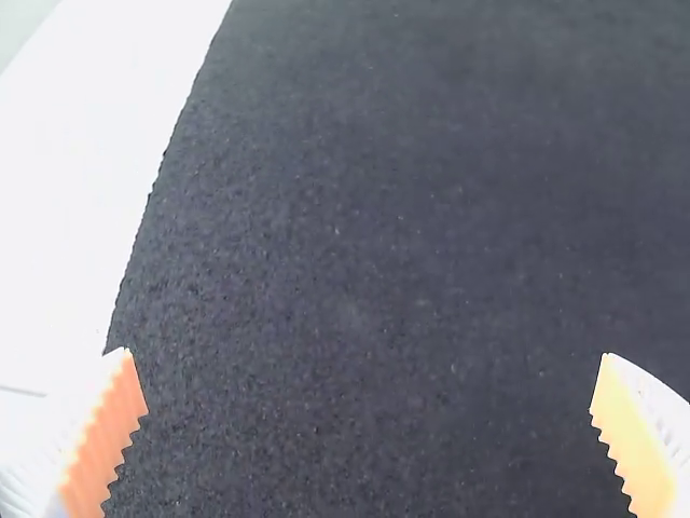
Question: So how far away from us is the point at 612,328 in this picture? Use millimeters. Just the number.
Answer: 275

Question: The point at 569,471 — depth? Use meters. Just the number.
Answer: 0.233

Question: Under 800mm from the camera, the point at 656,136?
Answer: yes

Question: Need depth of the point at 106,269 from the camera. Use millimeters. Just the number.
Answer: 305

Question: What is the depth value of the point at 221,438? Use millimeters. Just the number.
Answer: 244

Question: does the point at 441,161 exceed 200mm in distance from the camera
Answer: yes

